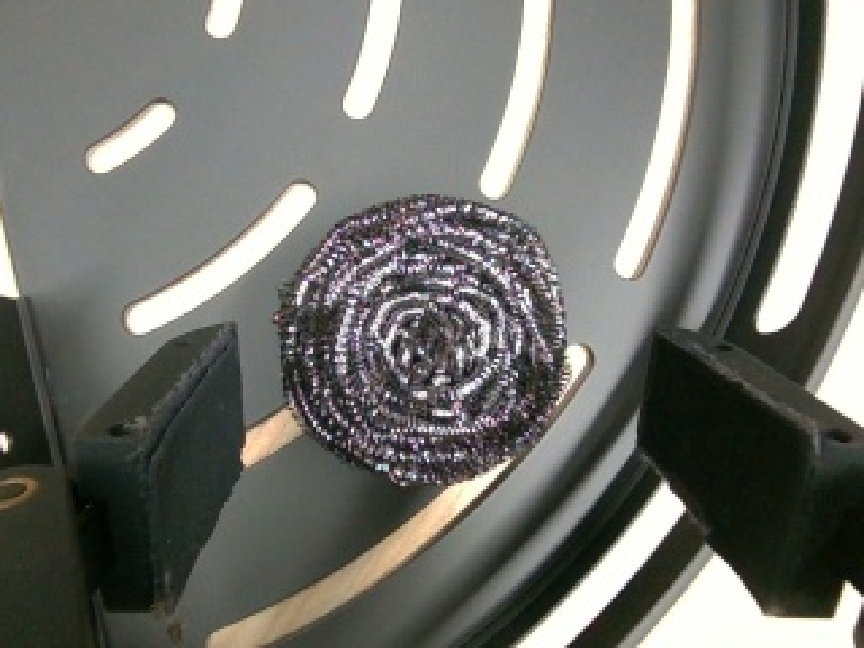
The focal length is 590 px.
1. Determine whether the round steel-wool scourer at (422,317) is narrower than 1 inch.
no
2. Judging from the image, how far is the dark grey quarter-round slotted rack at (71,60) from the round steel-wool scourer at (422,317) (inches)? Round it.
5
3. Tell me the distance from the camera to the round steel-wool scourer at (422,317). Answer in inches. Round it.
4
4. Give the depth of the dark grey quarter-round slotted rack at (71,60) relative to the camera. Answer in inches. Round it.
6
